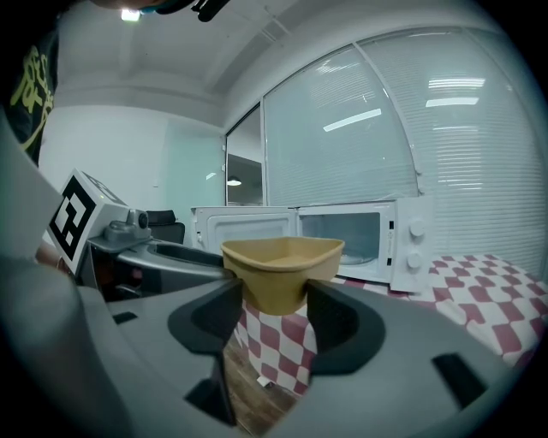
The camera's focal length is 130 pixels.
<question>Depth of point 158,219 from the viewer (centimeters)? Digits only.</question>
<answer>101.5</answer>
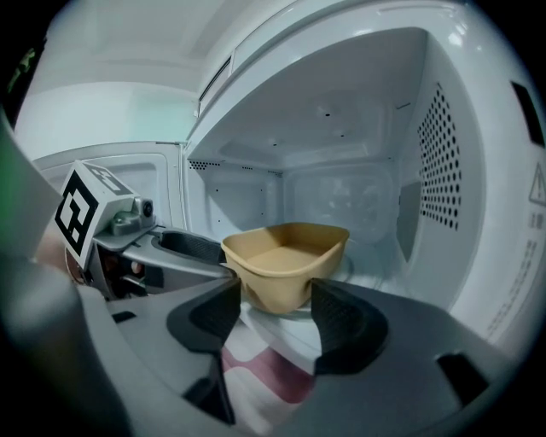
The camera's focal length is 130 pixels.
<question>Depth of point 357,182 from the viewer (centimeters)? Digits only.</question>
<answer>24.8</answer>
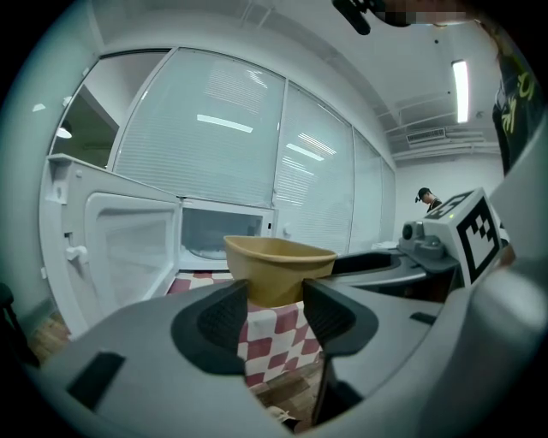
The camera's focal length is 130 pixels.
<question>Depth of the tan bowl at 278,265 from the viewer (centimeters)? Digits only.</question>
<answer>9.3</answer>
